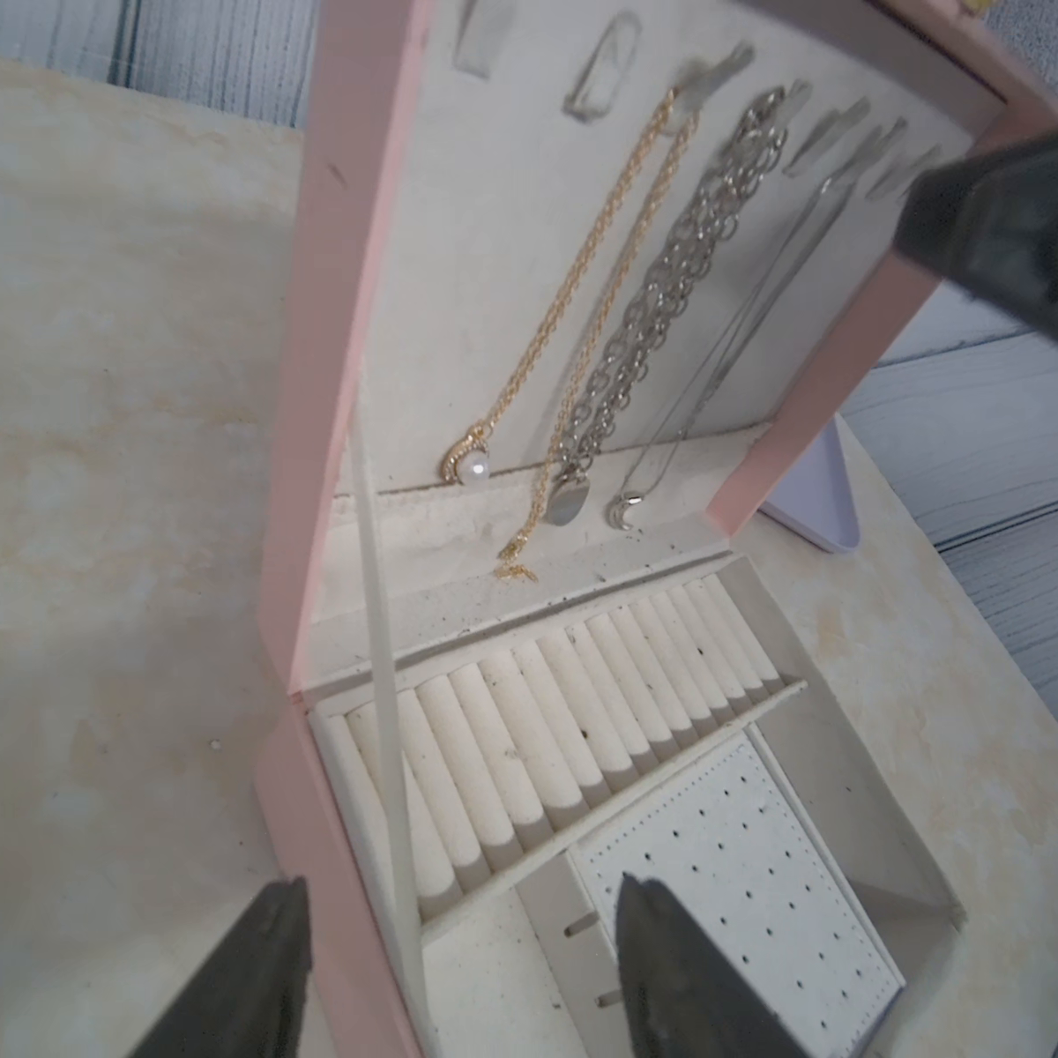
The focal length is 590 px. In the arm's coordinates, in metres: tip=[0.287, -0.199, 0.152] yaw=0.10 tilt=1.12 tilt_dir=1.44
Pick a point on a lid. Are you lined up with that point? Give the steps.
Lid: pixel (458, 178)
Going straight down, the gripper lands at: (268, 942)
Offset right in the picture: about -0.021 m (measured parallel to the ground, though from here the point appears right of the landing spot)
Offset up in the picture: about 0.102 m
Picture right, in the arm's axes = (cos(yaw), sin(yaw)) = (cos(0.10), sin(0.10)) = (0.995, 0.100)
Picture up, in the arm's axes = (-sin(yaw), cos(yaw)) = (-0.100, 0.995)
Move = offset right * picture right + offset up * picture up = -0.021 * (0.995, 0.100) + 0.102 * (-0.100, 0.995) = (-0.031, 0.099) m
Goal = tip + move = (0.287, -0.199) + (-0.031, 0.099) = (0.256, -0.100) m
Distance to move = sqrt((-0.031)^2 + 0.099^2) = 0.104 m
Lined up (within 0.02 m)? 0.104 >= 0.02, so no
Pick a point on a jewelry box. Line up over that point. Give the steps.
Jewelry box: pixel (529, 718)
Going straight down, the gripper lands at: (268, 942)
Offset right in the picture: about 0.065 m
Offset up in the picture: about 0.060 m
Picture right, in the arm's axes = (cos(yaw), sin(yaw)) = (cos(0.10), sin(0.10)) = (0.995, 0.100)
Picture up, in the arm's axes = (-sin(yaw), cos(yaw)) = (-0.100, 0.995)
Move = offset right * picture right + offset up * picture up = 0.065 * (0.995, 0.100) + 0.060 * (-0.100, 0.995) = (0.059, 0.066) m
Goal = tip + move = (0.287, -0.199) + (0.059, 0.066) = (0.346, -0.133) m
Distance to move = sqrt(0.059^2 + 0.066^2) = 0.089 m
Lined up before the move (within 0.02 m)? 0.089 >= 0.02, so no
